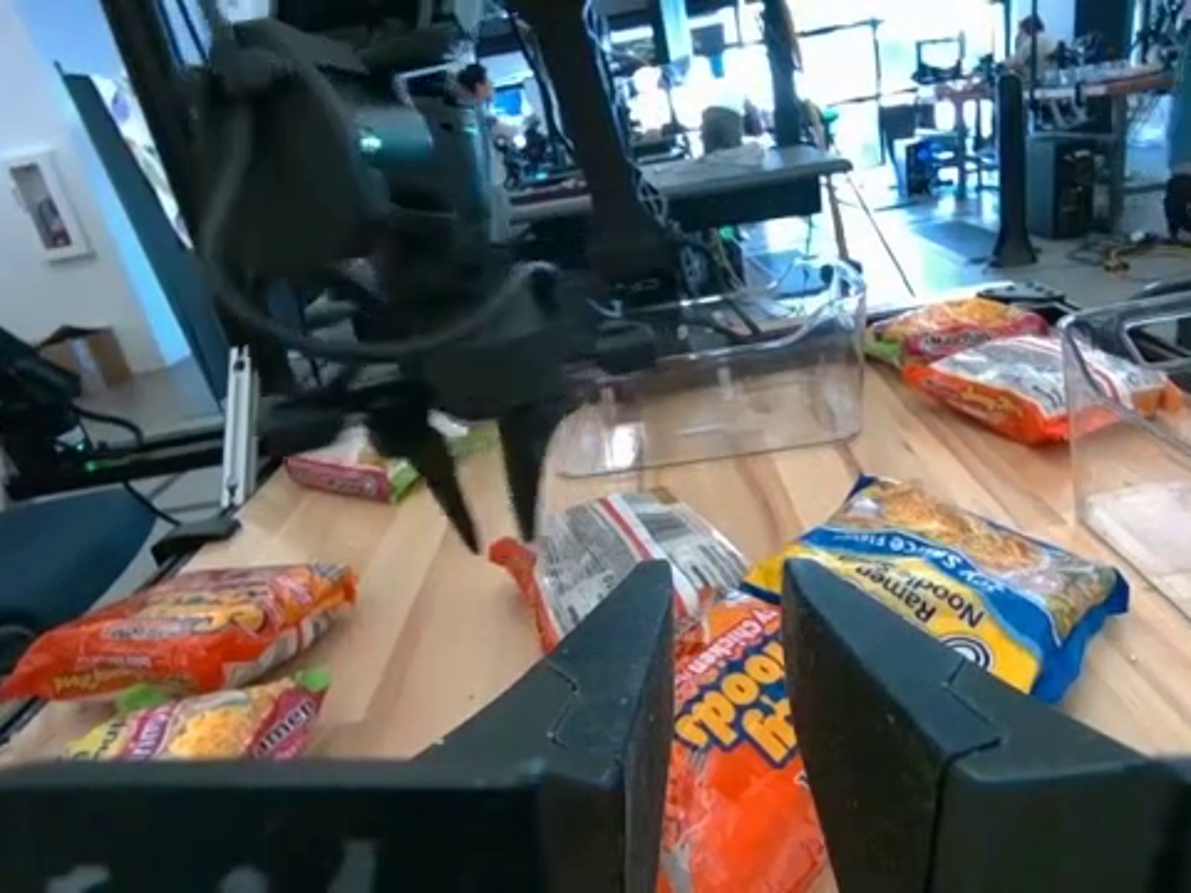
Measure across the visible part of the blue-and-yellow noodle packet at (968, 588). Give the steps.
Physical size ≈ 13.1 cm
Opposite edges: (809, 531), (1094, 634)
Apparent size = √((1094 − 809)² + (634 − 531)²) = 303 px
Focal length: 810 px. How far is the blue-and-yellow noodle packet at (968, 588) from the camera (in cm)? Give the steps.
Depth = focal length × physical size / apparent size = 810 × 13.1 / 303 = 35.0 cm
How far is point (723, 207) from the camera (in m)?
1.14
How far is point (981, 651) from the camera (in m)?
0.32
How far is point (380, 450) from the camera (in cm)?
35.8
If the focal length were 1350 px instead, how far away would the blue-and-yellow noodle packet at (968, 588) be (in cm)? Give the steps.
Depth = focal length × physical size / apparent size = 1350 × 13.1 / 303 = 58.4 cm
